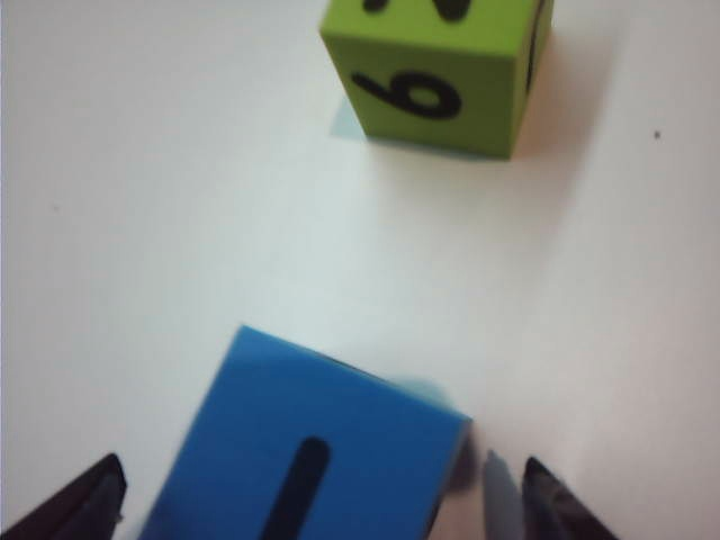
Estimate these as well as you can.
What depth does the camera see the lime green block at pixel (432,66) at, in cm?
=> ~12.5 cm
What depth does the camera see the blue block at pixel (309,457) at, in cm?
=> ~9.7 cm
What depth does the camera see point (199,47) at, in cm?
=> ~19.9 cm
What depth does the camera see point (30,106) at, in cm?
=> ~21.2 cm
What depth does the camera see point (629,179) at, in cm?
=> ~14.8 cm
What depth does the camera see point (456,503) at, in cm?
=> ~13.5 cm
